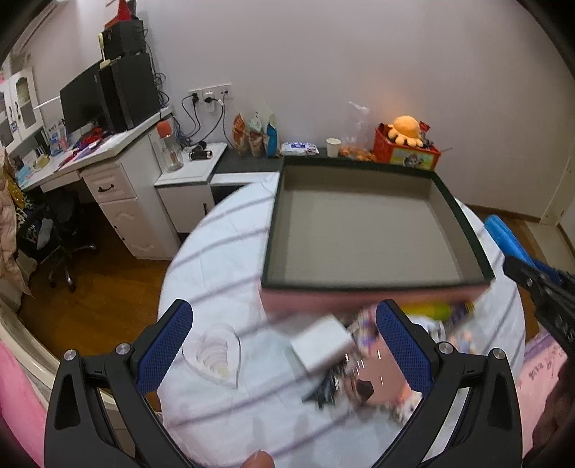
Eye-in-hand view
Relative to the camera, the surface at column 358, row 203 sits at a depth of 34.6 centimeters.
The surface at column 358, row 203 lies at a distance from the surface at column 166, row 295 of about 31.7 centimeters.
The camera's distance to the surface at column 192, row 181 comes out to 93.9 centimeters.
Weighing the surface at column 166, row 295 against the surface at column 139, row 332 for camera distance, the nearer is the surface at column 166, row 295.
Weighing the surface at column 401, row 277 against the surface at column 189, row 214 for camera distance, the nearer is the surface at column 401, row 277.
The surface at column 457, row 176 sits 117.8 centimeters from the camera.
The real-world distance between the surface at column 457, row 176 and the surface at column 401, row 277 is approximately 152.5 centimeters.
Measured in 3D, the distance from the surface at column 139, row 332 to the surface at column 192, row 181 is 79.9 centimeters.
